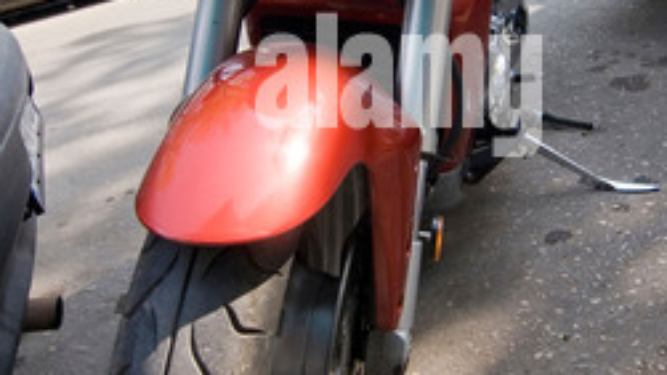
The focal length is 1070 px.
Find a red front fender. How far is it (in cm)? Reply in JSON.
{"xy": [285, 158], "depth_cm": 106.0}
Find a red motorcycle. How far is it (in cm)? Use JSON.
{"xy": [317, 86], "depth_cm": 115.6}
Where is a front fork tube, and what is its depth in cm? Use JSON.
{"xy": [216, 17], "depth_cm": 133.2}
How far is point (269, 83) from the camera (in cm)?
114.9
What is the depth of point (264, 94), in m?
1.13
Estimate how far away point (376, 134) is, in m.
1.19
